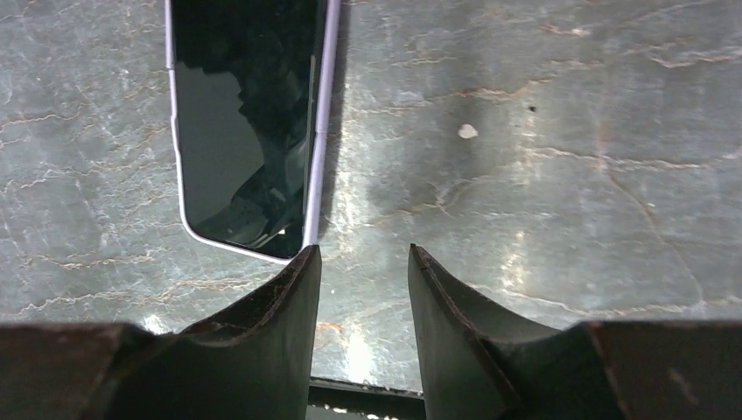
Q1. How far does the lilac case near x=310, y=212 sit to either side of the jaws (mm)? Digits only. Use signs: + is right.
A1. -27

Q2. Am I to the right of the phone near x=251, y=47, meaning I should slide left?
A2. yes

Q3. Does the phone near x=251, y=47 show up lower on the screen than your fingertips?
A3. no

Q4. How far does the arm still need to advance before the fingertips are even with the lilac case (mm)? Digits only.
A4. 37

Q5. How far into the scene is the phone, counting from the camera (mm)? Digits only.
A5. 164

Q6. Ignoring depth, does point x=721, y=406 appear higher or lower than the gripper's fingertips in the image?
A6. lower

